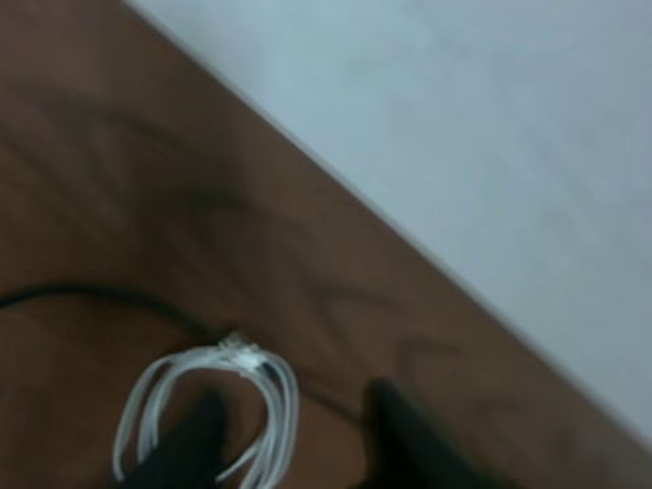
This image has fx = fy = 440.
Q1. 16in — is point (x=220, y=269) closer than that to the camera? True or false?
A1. true

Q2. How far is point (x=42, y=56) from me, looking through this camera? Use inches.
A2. 9.5in

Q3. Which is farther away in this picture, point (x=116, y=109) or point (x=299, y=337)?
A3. point (x=299, y=337)

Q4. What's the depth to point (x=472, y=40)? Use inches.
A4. 10.1in

